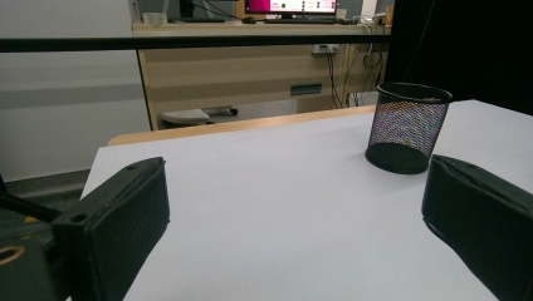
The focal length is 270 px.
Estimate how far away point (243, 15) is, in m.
1.67
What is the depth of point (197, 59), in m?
1.35
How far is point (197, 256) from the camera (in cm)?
22.5
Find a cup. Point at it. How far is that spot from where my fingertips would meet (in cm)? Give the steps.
Where the fingertips would meet: pixel (290, 168), depth ≈ 11.4 cm
Cup: pixel (406, 128), depth ≈ 32.6 cm
Forward = object depth - fingertip depth = 32.6 - 11.4 = 21.2 cm
Right of the fingertips ≈ 15.8 cm
Down from the fingertips ≈ -3.4 cm
Distance = √(forward² + right² + down²) = √(21.2² + 15.8² + (-3.4)²) = 26.7 cm
